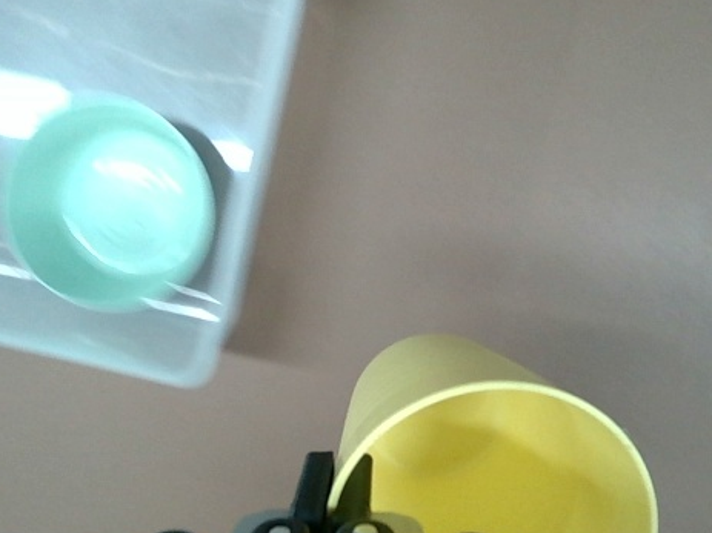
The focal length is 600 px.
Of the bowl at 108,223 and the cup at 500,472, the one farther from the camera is the bowl.
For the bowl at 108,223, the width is thirteen centimetres.
